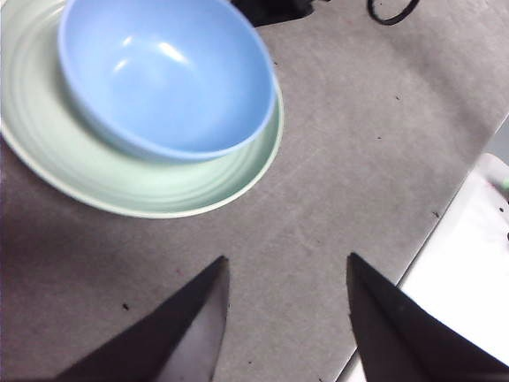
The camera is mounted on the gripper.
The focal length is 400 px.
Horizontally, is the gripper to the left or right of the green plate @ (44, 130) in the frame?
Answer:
right
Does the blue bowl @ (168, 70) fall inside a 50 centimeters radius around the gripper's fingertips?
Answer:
Yes.
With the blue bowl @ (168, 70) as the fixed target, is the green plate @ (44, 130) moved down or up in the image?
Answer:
up
